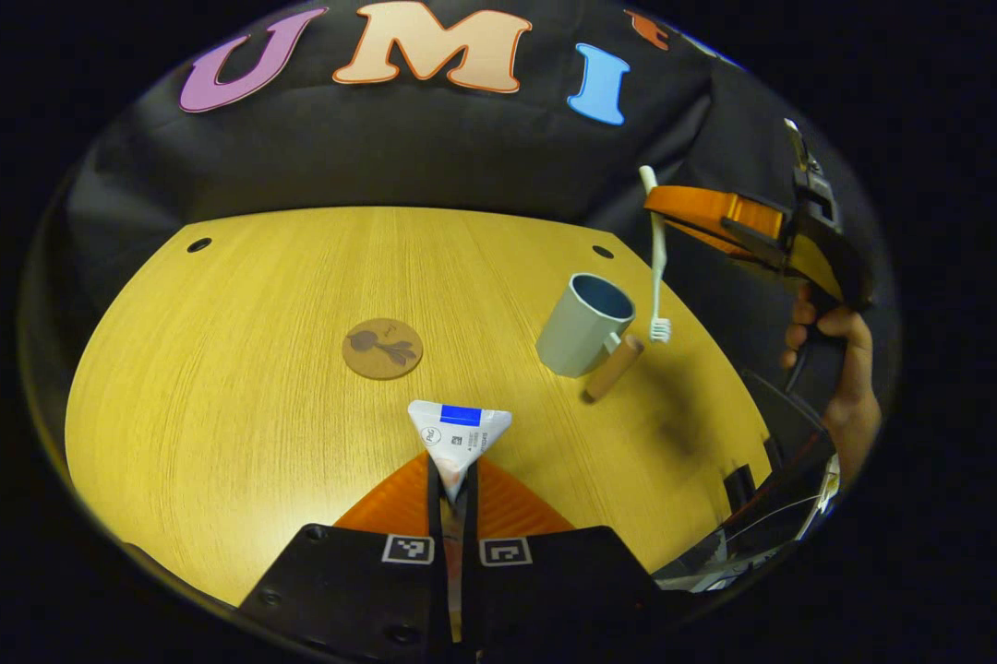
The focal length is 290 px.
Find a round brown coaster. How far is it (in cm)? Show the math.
Location: (382, 342)
Edge pixels: (342, 348), (422, 348)
Span in the image = 422 − 342 = 80 px
True span ≈ 8.2 cm
Depth = focal length × true span / span in the image = 290 × 8.2 / 80 = 29.7 cm
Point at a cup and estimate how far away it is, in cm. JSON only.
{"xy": [592, 316], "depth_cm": 23.6}
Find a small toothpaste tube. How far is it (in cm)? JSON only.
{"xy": [461, 432], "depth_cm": 13.5}
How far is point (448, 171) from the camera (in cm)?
51.5
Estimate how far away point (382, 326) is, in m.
0.316
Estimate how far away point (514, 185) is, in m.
0.566
